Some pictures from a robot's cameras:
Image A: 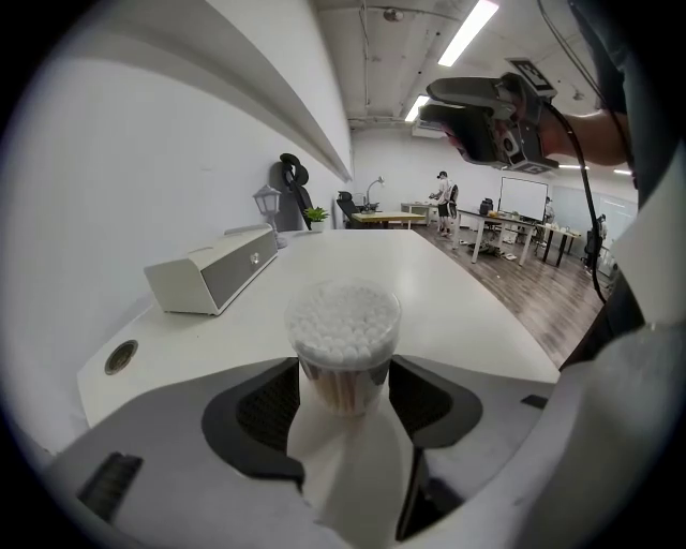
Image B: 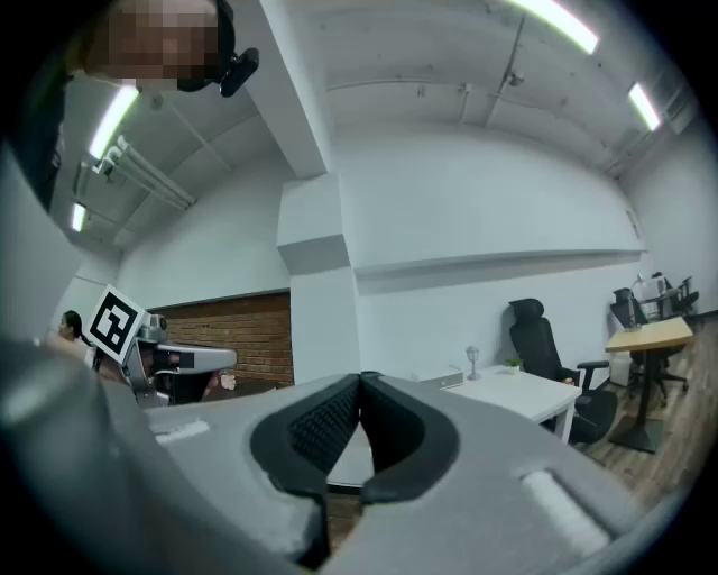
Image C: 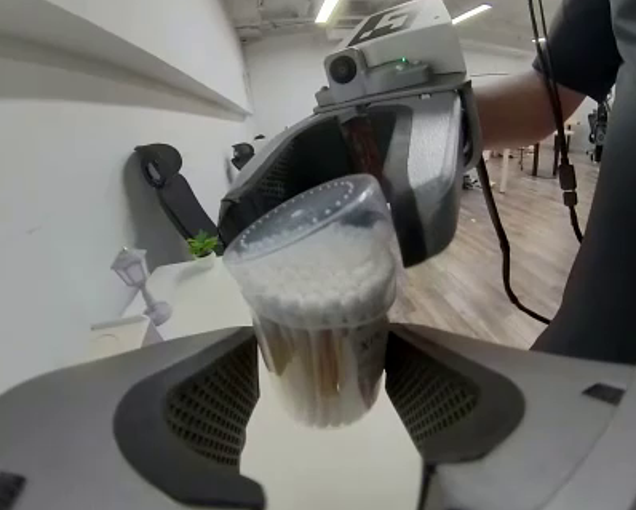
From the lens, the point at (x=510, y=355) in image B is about 0.9 metres away.
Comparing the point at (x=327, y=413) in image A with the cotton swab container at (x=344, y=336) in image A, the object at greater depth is the point at (x=327, y=413) in image A.
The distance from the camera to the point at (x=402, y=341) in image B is 1.1 metres.
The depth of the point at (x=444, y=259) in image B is 1.0 metres.
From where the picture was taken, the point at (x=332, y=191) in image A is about 2.4 metres away.
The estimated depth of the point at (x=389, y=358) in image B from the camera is 1.1 metres.
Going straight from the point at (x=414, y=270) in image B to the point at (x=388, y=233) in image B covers 0.3 metres.
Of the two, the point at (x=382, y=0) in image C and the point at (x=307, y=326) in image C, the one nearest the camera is the point at (x=307, y=326) in image C.
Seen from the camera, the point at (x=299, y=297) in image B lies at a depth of 1.0 metres.
